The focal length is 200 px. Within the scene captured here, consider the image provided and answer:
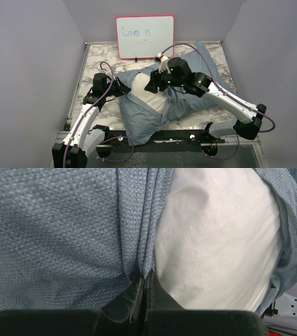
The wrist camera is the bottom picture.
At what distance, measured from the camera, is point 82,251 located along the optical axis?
12.0 centimetres

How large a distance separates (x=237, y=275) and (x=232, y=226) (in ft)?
0.147

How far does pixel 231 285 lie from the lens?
16.2 centimetres

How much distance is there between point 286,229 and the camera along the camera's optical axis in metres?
0.189

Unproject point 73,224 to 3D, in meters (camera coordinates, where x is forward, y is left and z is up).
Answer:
(0.113, 0.043, 0.016)

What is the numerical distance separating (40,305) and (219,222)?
0.484ft

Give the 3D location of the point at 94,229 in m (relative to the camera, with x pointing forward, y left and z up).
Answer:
(0.119, 0.032, 0.014)

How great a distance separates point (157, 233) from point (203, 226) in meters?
0.032

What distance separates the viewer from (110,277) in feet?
0.445

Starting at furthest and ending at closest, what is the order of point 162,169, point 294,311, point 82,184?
point 294,311 → point 162,169 → point 82,184

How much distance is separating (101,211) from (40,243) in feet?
0.130

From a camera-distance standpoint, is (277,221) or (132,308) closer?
(132,308)

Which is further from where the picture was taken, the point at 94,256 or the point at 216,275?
the point at 216,275

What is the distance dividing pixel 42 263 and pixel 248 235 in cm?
15.3

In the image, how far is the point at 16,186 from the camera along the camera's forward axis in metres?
0.098

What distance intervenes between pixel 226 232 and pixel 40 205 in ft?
0.399

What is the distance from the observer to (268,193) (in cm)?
16.6

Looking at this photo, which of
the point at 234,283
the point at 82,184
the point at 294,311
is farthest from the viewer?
the point at 294,311

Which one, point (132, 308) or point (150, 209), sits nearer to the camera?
point (132, 308)

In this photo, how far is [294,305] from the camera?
0.471 meters

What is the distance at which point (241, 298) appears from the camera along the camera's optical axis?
0.183 metres

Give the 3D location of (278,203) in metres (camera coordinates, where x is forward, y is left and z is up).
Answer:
(0.175, -0.121, 0.045)

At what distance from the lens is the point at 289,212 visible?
0.177m
